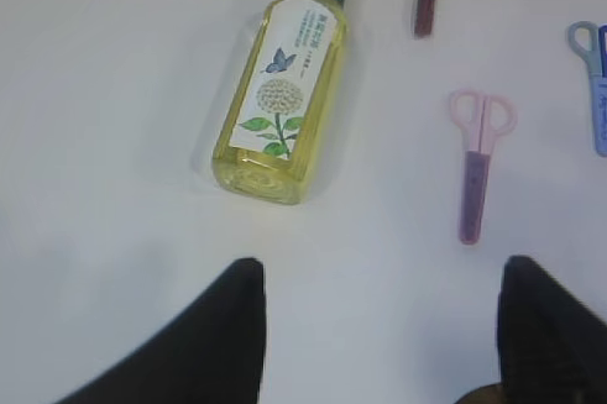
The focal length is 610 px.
### The arm sets a ruler down so it separates the bottle near (267, 143) from the scissors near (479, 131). Which side of the ruler is the scissors on in the image, left or right?
A: right
B: left
A

### After giving the photo a quarter turn to the right, is the gripper below or above the bottle near (267, 143)?
A: below
B: above
A

### Would an arrow drawn from the gripper pointing away from the scissors aim to the right or left?
A: right
B: left
B

